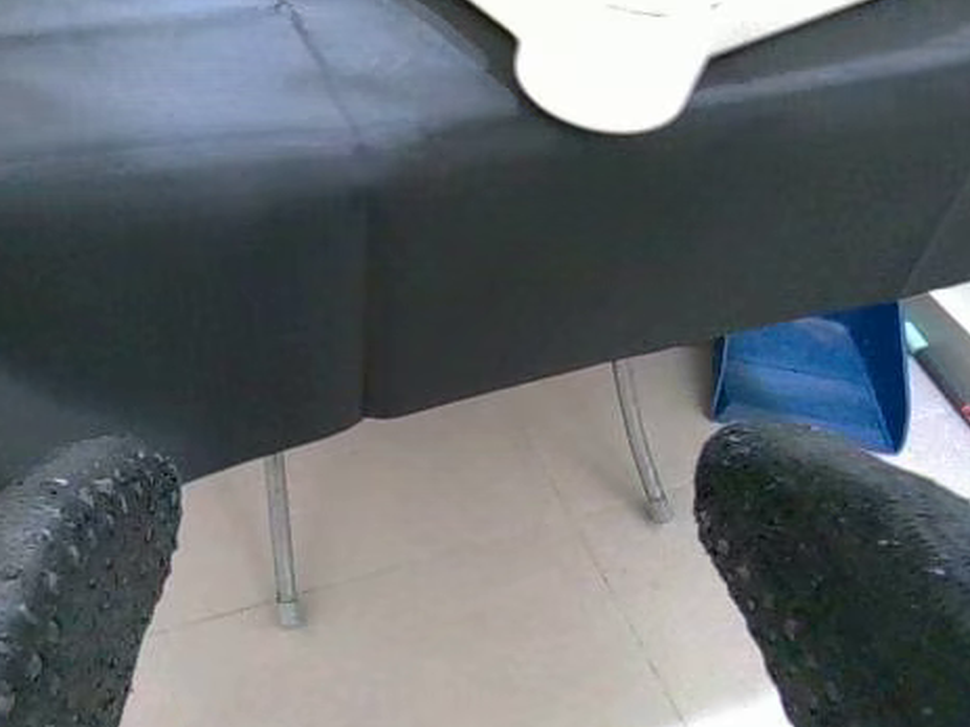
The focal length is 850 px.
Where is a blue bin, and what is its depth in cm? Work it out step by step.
Location: (813, 369)
Edge pixels: (715, 379), (908, 379)
Span in pixels = 908 - 715 = 193 px
Real span ≈ 23.6 cm
Depth = focal length × real span / span in pixels = 850 × 23.6 / 193 = 103.9 cm
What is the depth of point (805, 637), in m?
0.079
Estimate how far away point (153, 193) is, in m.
0.228
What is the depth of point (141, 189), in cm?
22.7
